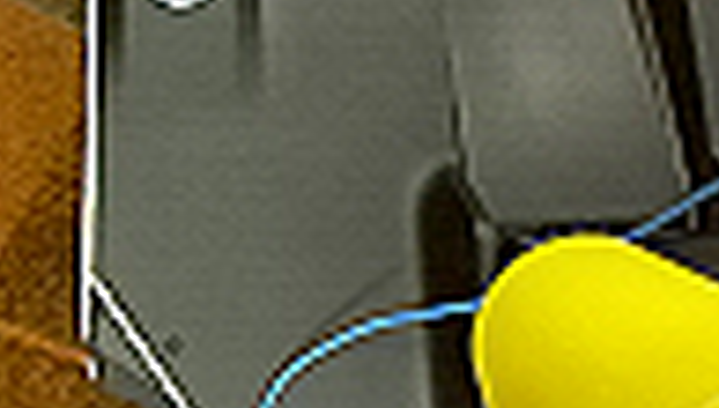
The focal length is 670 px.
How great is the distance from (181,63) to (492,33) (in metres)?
0.21

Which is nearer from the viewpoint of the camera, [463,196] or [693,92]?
[463,196]

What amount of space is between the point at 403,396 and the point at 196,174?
174mm

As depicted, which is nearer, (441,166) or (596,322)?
(596,322)

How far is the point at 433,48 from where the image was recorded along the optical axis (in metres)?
0.44

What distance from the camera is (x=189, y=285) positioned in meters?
0.38

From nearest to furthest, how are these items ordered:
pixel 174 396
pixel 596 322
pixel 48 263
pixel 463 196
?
1. pixel 596 322
2. pixel 174 396
3. pixel 463 196
4. pixel 48 263

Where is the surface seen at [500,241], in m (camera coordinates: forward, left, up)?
(0.383, -0.081, -0.021)

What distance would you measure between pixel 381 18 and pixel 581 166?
17.3cm

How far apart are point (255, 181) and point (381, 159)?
77 mm

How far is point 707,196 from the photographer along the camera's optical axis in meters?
0.47

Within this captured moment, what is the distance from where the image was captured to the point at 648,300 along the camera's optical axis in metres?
0.15

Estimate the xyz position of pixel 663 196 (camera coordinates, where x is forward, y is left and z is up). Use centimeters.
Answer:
(47.3, -21.8, 0.5)

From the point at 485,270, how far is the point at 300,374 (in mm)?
119

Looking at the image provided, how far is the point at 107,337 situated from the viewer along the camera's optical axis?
0.37 m

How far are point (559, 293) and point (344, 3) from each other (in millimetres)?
308

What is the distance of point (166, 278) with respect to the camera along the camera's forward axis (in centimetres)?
37.7

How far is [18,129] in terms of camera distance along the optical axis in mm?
662

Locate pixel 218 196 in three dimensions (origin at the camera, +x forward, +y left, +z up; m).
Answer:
(0.392, 0.080, 0.004)

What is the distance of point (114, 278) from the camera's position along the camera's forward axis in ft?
1.23

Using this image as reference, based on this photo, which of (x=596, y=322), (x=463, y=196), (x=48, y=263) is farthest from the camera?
(x=48, y=263)

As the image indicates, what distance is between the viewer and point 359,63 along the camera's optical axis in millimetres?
428

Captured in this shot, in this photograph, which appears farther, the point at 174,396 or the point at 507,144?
the point at 507,144
